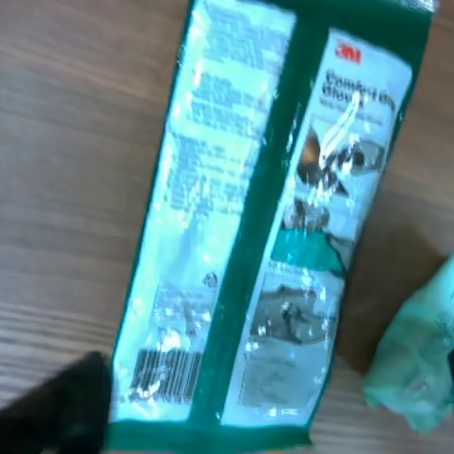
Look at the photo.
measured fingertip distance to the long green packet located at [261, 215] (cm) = 14
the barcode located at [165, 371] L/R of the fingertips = left
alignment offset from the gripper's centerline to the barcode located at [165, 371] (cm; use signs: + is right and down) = -7, 10
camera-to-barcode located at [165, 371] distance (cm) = 23
